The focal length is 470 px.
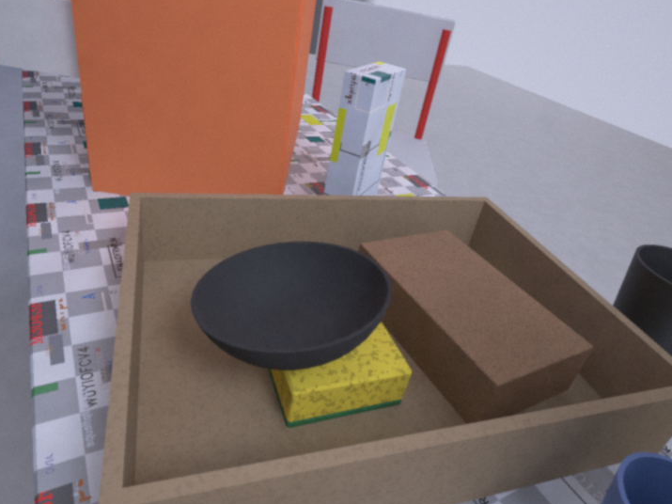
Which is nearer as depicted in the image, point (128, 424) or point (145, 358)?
point (128, 424)

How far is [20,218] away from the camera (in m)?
1.65

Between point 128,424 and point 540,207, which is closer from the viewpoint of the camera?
point 128,424

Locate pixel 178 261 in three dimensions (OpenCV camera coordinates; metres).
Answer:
(-0.161, 0.010, 0.484)

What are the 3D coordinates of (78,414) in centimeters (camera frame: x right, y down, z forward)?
(-17.6, 11.1, 32.8)

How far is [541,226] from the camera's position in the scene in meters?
2.32

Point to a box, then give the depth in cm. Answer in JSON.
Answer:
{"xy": [364, 129], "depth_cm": 50.2}

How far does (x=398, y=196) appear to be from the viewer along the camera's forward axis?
53.2cm

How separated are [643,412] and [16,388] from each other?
1.24 metres

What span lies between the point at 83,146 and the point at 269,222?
365mm

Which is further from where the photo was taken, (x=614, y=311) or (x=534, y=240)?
(x=534, y=240)

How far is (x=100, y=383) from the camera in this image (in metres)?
0.35

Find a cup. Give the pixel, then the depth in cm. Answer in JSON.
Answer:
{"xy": [666, 301], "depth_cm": 39.9}

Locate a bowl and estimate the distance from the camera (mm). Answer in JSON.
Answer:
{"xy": [291, 304], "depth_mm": 392}

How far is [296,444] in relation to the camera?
333mm

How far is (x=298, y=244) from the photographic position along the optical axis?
40.2cm

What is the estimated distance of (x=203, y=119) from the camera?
1.738ft

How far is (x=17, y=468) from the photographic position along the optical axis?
95.4cm

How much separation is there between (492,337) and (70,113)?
29.18 inches

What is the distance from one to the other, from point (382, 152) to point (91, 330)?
375 millimetres
